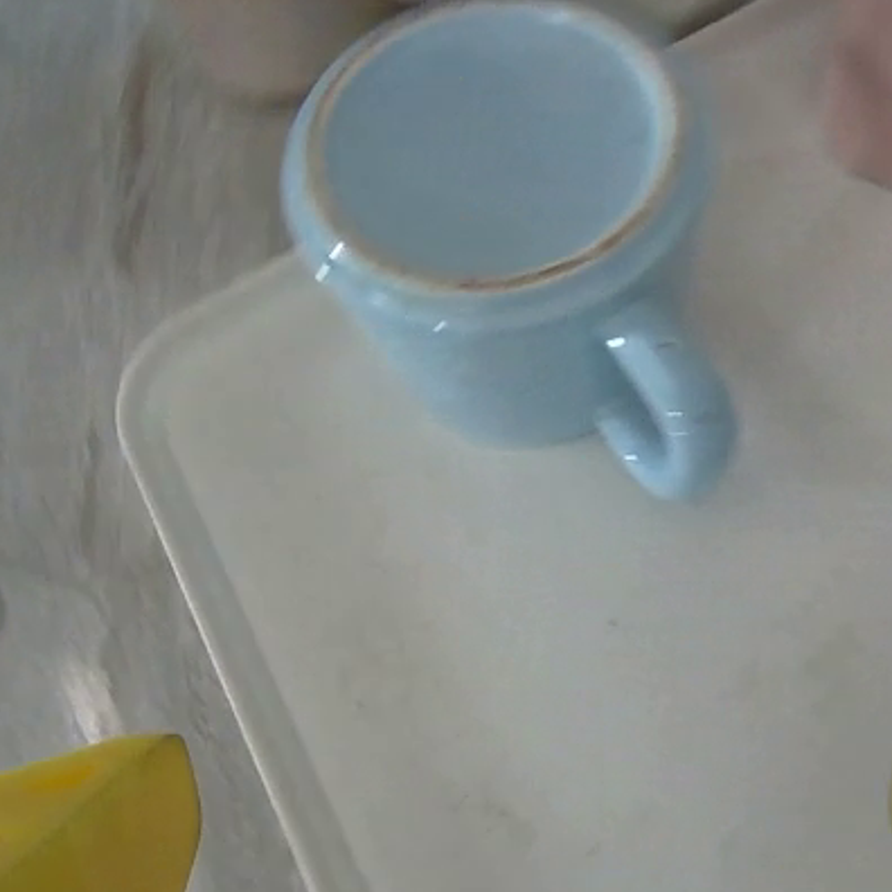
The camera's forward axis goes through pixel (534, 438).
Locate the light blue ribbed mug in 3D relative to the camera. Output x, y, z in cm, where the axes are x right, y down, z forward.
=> (-0.8, -6.3, 20.4)
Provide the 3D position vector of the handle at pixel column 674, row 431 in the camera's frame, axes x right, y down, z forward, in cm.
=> (3.1, -0.1, 19.7)
